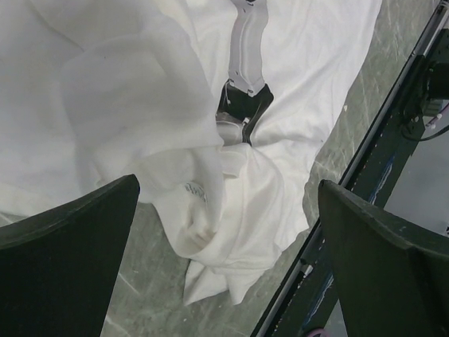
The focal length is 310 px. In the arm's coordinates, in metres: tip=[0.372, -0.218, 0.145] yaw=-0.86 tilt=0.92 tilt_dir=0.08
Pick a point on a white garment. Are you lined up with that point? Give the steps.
White garment: at (101, 97)
Where the gripper would land if lowered straight down: (155, 155)
Gap right in the image ≈ -0.036 m
Gap up in the image ≈ 0.039 m
Image right, in the arm's axes = (cos(yaw), sin(yaw)) = (cos(-0.86), sin(-0.86)) = (0.652, -0.758)
Image up, in the arm's axes = (-sin(yaw), cos(yaw)) = (0.758, 0.652)
Move = gap right × image right + gap up × image up = -0.036 × (0.652, -0.758) + 0.039 × (0.758, 0.652) = (0.006, 0.053) m
New position = tip + move = (0.372, -0.218) + (0.006, 0.053) = (0.378, -0.165) m
Length of the move = √(0.006² + 0.053²) = 0.053 m
Lined up (within 0.02 m)? 0.053 ≥ 0.02, so no
